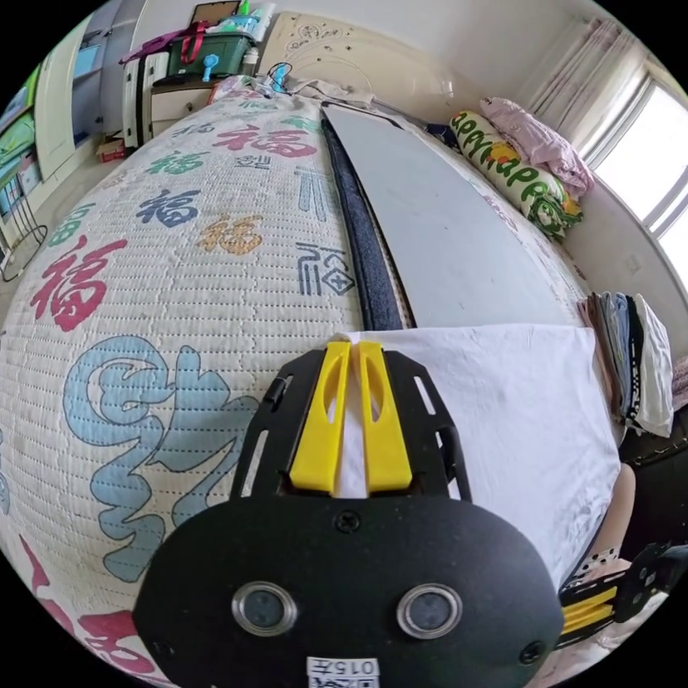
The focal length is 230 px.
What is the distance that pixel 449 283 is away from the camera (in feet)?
1.234

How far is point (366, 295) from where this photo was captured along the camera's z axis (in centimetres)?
30.8

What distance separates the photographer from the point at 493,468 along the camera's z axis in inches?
9.81

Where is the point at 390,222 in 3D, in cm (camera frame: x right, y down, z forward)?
(9.0, -23.6, 41.2)

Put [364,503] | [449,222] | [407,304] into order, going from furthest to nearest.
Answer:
[449,222], [407,304], [364,503]

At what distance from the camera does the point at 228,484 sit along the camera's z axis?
0.178 meters

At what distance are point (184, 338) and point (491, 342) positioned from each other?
1.421ft

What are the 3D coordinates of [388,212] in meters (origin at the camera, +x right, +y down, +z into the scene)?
(0.090, -0.270, 0.431)

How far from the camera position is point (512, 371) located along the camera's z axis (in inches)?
13.01

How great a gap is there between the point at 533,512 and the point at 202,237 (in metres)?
0.646

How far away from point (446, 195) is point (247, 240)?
0.655 metres

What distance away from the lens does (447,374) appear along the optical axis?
0.961 ft

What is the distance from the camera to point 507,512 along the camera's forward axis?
22.6 centimetres

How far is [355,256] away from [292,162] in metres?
0.368

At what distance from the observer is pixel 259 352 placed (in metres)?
0.247

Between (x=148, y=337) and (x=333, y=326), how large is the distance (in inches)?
8.71

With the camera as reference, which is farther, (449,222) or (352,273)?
(449,222)

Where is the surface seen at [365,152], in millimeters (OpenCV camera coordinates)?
(63, -615, 599)

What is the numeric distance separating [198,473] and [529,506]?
1.425 feet

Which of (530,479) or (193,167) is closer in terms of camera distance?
(530,479)

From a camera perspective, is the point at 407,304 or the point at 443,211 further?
the point at 443,211

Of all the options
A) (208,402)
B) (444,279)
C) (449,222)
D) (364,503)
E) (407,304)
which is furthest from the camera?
(449,222)

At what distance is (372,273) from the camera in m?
0.330
